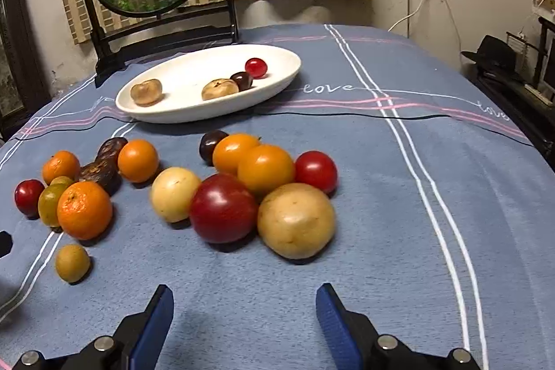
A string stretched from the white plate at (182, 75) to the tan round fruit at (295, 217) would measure 37 centimeters.
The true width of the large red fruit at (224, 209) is 4 centimeters.
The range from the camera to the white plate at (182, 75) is 40 centimeters.
